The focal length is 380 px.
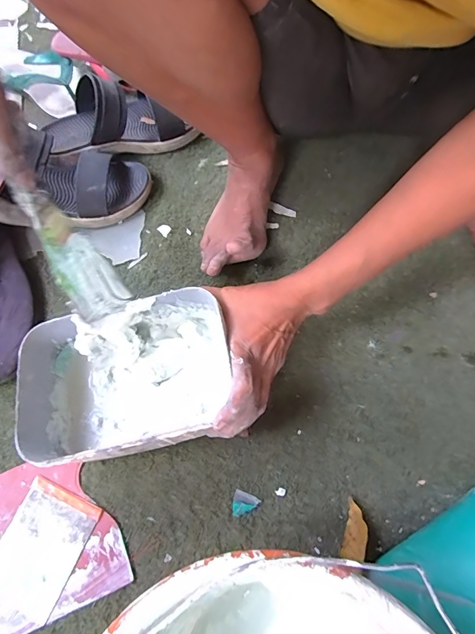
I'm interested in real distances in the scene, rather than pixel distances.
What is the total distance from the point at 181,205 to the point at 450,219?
0.336 m

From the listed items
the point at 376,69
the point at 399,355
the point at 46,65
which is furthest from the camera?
the point at 46,65

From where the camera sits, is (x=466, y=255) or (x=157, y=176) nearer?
(x=466, y=255)

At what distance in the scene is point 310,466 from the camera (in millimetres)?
394

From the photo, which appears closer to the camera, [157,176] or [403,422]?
[403,422]

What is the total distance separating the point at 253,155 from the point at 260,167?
0.018 m

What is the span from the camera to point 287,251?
1.585ft

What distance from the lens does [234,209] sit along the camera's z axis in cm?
46.5

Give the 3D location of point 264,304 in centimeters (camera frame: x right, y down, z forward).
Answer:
(2.5, -1.1, 35.9)

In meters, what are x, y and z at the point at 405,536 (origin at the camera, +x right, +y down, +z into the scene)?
(0.159, 0.207, 0.364)

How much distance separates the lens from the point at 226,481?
0.392 m

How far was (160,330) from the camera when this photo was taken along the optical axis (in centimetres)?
42.0

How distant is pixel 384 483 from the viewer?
0.386 meters

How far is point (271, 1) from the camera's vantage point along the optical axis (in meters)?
0.245

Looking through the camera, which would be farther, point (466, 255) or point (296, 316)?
point (466, 255)

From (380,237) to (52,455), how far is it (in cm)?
36.0

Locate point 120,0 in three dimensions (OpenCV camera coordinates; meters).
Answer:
(-0.057, -0.156, 0.190)

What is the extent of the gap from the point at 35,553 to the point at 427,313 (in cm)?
48.6

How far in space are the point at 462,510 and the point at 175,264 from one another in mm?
393

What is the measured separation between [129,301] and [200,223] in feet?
0.610

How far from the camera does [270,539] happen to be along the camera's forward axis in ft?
1.214

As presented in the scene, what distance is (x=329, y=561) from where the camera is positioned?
8.95 inches

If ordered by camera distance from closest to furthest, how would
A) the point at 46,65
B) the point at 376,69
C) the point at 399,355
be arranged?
the point at 376,69, the point at 399,355, the point at 46,65
